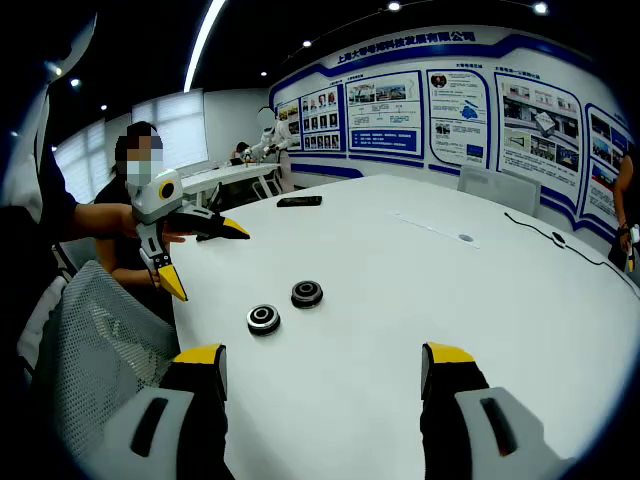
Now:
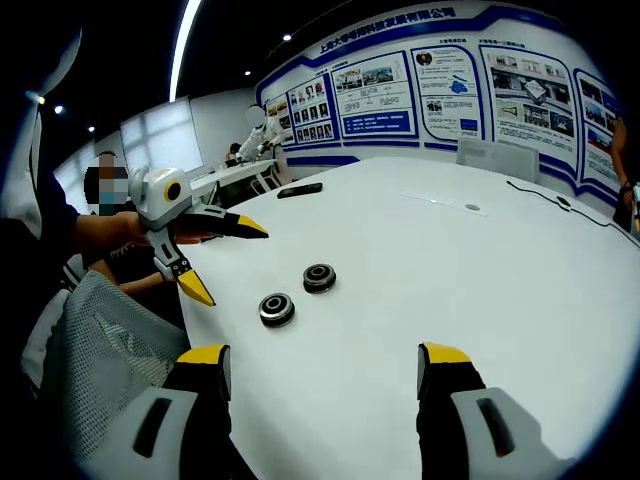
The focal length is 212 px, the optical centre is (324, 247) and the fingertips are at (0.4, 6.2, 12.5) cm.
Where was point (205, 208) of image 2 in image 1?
[194, 209]
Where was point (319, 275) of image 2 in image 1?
[307, 292]
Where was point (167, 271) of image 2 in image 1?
[149, 262]
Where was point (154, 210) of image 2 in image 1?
[148, 205]
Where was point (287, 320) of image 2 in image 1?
[273, 330]
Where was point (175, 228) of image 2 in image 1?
[164, 225]
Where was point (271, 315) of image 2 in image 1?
[258, 325]
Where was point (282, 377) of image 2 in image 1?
[264, 384]
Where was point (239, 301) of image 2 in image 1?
[226, 306]
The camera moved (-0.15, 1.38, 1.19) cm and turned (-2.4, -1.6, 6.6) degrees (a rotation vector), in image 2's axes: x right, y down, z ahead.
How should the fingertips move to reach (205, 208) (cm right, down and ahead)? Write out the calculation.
Match in image 1: (194, 209)
Lens distortion: too large to triangulate
Estimated depth: about 25.5 cm
Right of the camera: about -16.3 cm
Down from the camera: about -5.4 cm
Offset = (right, down, depth) - fingertips = (-16.3, -5.4, 25.5) - (0.4, 6.2, 12.5) = (-16.7, -11.6, 13.0) cm
Between the fingers? no
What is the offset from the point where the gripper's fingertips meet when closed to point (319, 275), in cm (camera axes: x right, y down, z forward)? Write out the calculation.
Match in image 1: (307, 292)
Lens distortion: small
Without the rotation = (307, 292) rotated by (2.4, 1.6, -6.6) degrees = (318, 284)
Shift in y = 284 - 275 = 9 px, too small to triangulate
Estimated depth: about 27.3 cm
Right of the camera = (x - centre x) * depth / focal length = (319 - 324) * 27.3 / 212 = -0.6 cm
Down from the camera = (y - centre y) * depth / focal length = (275 - 247) * 27.3 / 212 = 3.6 cm
Offset = (right, down, depth) - fingertips = (-0.6, 3.6, 27.3) - (0.4, 6.2, 12.5) = (-1.0, -2.6, 14.8) cm
Between the fingers? no
